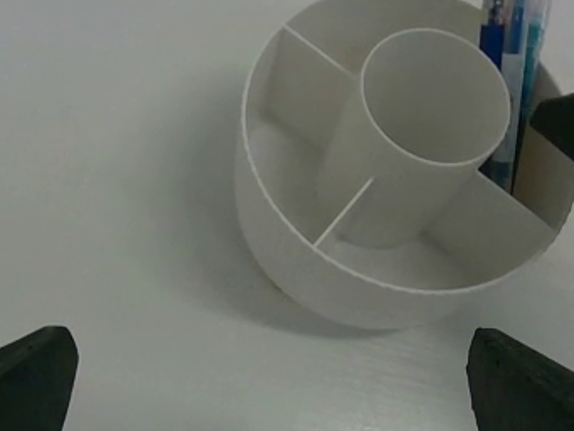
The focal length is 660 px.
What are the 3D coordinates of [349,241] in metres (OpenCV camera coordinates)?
(0.030, 0.013, 0.319)

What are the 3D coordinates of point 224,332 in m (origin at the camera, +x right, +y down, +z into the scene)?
(-0.031, 0.059, 0.328)

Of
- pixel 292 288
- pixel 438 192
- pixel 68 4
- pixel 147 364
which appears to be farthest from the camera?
pixel 68 4

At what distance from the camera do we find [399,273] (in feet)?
1.080

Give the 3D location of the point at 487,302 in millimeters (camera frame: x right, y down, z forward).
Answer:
(109, 47, 354)

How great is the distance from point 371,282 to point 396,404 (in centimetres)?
10.6

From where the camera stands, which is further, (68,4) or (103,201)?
(68,4)

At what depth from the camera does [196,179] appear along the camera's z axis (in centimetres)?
36.0

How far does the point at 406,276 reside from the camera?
0.330 meters

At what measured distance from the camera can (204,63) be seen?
0.391m

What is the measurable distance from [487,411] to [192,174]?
25.4 cm

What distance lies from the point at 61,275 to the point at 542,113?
0.770 ft

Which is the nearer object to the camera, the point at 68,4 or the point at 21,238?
the point at 21,238

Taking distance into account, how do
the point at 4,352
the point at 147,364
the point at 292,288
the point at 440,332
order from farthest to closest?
the point at 440,332
the point at 147,364
the point at 292,288
the point at 4,352

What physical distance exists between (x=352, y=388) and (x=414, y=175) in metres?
0.125

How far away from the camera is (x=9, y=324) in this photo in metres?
0.316

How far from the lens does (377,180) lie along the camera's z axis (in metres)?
0.263

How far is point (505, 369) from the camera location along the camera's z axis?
0.121 m

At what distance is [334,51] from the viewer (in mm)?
315

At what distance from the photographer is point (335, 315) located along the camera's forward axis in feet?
0.968

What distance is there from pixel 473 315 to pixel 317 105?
0.461 ft

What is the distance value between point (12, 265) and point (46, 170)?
5.4 cm
